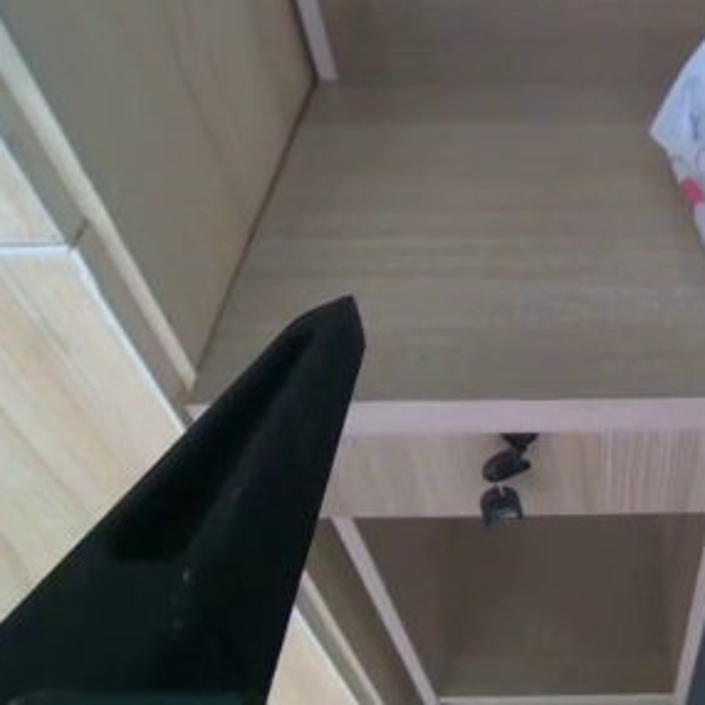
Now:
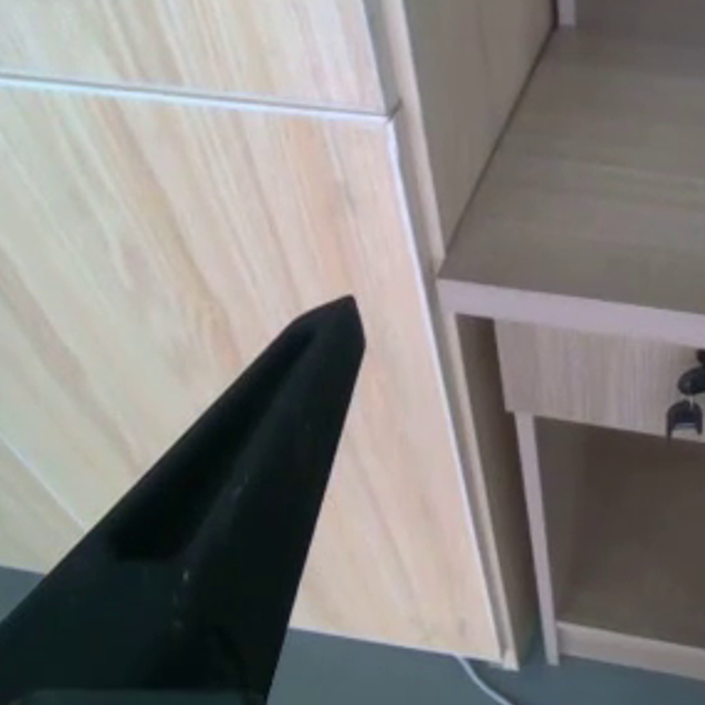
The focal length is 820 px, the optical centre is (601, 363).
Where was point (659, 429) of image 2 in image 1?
[479, 514]
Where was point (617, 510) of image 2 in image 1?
[488, 564]
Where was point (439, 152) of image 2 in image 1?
[158, 264]
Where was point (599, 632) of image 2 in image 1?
[487, 698]
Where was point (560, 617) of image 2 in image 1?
[442, 693]
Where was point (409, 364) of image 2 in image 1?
hidden
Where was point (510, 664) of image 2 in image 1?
out of view
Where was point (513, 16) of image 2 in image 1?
[247, 84]
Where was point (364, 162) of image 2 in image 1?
[58, 295]
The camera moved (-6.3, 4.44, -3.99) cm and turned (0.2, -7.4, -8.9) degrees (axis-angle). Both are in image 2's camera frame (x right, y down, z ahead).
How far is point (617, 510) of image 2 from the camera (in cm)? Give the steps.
Same point in image 1: (488, 564)
Lens distortion: small
Corrected for the turn = (488, 564) rotated by (-0.2, 7.4, 8.9) degrees = (565, 553)
Shift in x = 565 - 617 = -52 px
Pixels from centre = 565 - 601 = -36 px
Depth = (focal length * move right - pixels from centre * move ahead) / shift = (820 * (-6.3) - (-36) * (-3.99)) / (-52) = (-5166 - 143.64) / (-52) = -5309.64 / (-52) = 102.1 cm
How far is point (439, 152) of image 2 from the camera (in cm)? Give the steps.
Same point in image 1: (158, 264)
Lens distortion: small
Corrected for the turn = (158, 264) rotated by (-0.2, 7.4, 8.9) degrees = (305, 217)
Shift in x = 305 - 439 = -134 px
Pixels from centre = 305 - 601 = -296 px
Depth = (focal length * move right - pixels from centre * move ahead) / shift = (820 * (-6.3) - (-296) * (-3.99)) / (-134) = (-5166 - 1181.04) / (-134) = -6347.04 / (-134) = 47.4 cm
